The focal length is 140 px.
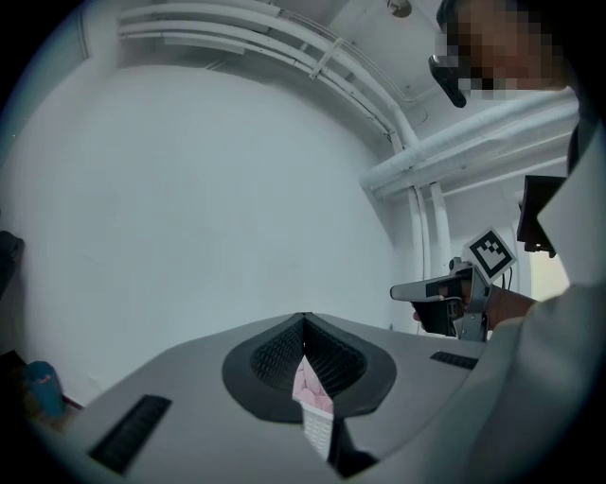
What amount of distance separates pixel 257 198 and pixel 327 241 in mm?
469

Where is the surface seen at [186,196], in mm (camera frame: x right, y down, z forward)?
(-524, -208, 516)

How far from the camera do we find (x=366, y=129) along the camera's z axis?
1478 mm

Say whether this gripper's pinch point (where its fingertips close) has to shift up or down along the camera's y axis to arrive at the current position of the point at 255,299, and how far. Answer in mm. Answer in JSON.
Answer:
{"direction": "down", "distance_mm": 207}

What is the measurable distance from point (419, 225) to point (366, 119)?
60.48 inches

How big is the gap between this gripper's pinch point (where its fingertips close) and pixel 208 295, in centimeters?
59.9

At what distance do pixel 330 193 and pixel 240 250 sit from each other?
68.9cm

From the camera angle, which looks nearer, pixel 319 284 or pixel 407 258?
pixel 319 284

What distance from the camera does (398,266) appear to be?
4.070 ft

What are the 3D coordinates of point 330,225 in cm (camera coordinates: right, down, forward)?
(17.4, -11.0, 89.7)

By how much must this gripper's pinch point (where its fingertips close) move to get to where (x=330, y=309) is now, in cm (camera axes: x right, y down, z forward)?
(15.7, 35.2, 69.9)

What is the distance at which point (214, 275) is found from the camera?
542mm

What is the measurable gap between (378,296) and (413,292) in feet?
3.502

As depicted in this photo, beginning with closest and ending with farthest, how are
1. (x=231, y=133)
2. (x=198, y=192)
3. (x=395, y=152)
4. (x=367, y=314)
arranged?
1. (x=198, y=192)
2. (x=231, y=133)
3. (x=367, y=314)
4. (x=395, y=152)

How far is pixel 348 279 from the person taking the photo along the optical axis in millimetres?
912

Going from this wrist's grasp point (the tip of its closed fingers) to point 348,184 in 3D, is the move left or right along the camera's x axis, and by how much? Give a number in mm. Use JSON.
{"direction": "right", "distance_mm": 350}

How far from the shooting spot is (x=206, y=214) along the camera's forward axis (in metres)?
0.557

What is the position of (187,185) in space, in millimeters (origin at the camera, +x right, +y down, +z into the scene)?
(-531, -260, 519)

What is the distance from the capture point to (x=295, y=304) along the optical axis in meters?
0.705

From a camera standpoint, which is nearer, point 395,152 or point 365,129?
point 395,152

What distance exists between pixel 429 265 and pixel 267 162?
125.3cm

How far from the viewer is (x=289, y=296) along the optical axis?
2.279 feet

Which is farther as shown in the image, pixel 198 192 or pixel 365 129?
pixel 365 129

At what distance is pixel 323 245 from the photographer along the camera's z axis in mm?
844

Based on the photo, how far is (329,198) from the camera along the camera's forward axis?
927mm

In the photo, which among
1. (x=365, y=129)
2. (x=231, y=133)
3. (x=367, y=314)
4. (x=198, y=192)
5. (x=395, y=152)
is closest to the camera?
(x=198, y=192)

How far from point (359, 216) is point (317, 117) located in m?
0.960
